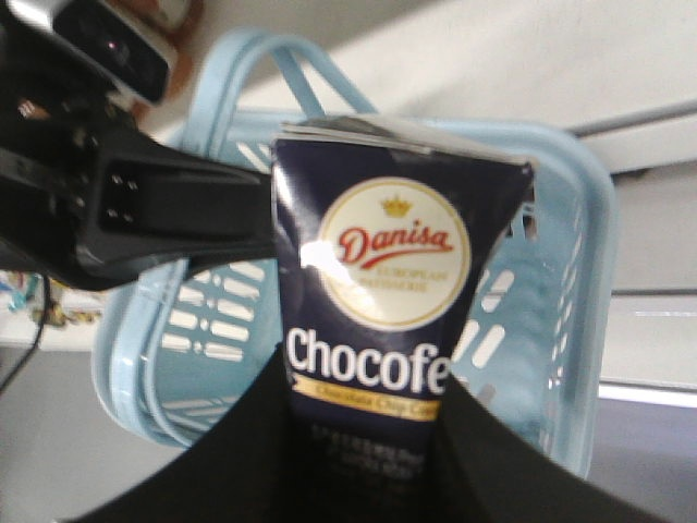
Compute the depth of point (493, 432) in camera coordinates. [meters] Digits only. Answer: 0.080
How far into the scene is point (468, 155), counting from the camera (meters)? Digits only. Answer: 0.077
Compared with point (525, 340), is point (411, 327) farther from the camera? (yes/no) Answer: no
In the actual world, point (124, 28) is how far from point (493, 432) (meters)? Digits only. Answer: 0.225
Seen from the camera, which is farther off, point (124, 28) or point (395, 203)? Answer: point (124, 28)
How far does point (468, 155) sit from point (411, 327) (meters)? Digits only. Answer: 0.026
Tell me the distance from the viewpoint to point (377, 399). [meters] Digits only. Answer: 0.083
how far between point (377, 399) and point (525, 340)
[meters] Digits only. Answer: 0.316
